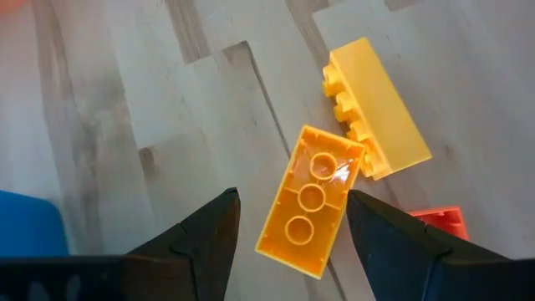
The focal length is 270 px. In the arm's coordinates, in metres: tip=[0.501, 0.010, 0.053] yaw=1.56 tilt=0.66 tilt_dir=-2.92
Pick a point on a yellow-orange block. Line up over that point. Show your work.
Yellow-orange block: at (309, 201)
Where the gripper would land: (299, 205)
Gap right in the picture ~ 0.005 m
Gap up in the picture ~ 0.002 m
Picture right, in the arm's axes = (cos(yaw), sin(yaw)) = (cos(1.56), sin(1.56)) = (0.011, 1.000)
Picture up, in the arm's axes = (-sin(yaw), cos(yaw)) = (-1.000, 0.011)
Move = gap right * picture right + gap up * picture up = 0.005 * (0.011, 1.000) + 0.002 * (-1.000, 0.011) = (-0.002, 0.005) m
New position = tip + move = (0.501, 0.010) + (-0.002, 0.005) = (0.499, 0.015) m
Length of the move = sqrt((-0.002)**2 + 0.005**2) = 0.005 m
Already lined up (within 0.02 m)? 0.005 < 0.02, so yes
